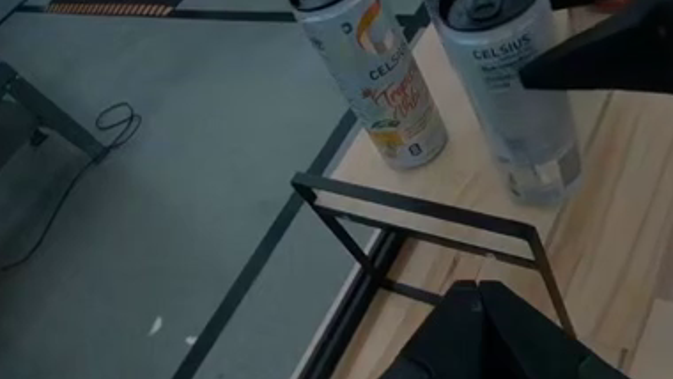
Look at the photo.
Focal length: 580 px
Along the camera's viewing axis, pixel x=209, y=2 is 3.2 m out.
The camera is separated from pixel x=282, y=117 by 2.3 m.
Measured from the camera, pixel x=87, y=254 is 2.3 m away.
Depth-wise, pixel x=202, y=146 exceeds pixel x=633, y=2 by 2.2 m.
